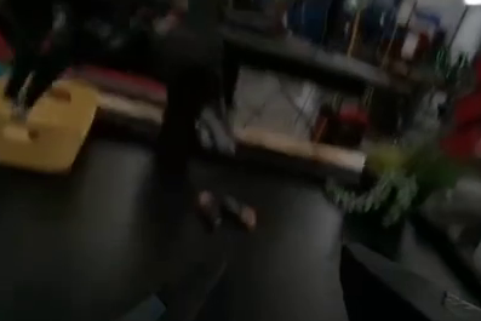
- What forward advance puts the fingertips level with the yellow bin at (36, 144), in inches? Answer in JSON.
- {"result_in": 11.3}
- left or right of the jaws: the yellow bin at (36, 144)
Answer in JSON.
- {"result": "left"}
